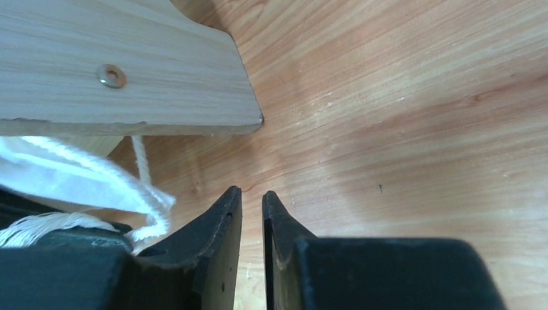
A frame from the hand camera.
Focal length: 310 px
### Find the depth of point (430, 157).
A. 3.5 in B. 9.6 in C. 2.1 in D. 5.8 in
D

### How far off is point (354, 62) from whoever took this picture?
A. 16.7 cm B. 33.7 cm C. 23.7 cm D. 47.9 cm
A

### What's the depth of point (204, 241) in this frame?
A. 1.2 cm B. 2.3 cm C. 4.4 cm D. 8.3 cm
D

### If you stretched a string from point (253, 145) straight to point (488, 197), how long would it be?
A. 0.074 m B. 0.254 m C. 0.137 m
C

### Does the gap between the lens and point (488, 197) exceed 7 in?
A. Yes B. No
B

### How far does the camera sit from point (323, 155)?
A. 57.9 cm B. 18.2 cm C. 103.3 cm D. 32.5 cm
B

